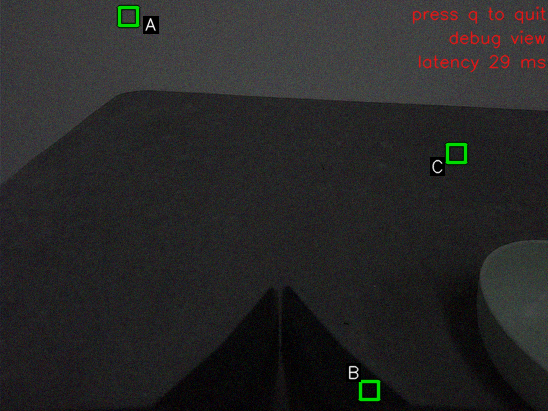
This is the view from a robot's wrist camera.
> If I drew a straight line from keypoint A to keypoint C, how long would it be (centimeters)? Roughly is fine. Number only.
55
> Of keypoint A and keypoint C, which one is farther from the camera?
keypoint A
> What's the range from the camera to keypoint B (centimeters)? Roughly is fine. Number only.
7
